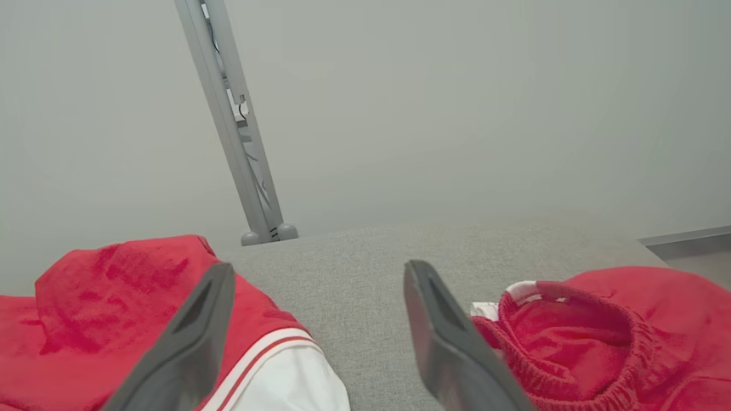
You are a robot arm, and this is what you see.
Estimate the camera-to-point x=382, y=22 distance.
69 centimetres

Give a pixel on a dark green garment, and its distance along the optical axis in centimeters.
not in frame

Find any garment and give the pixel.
x=110, y=297

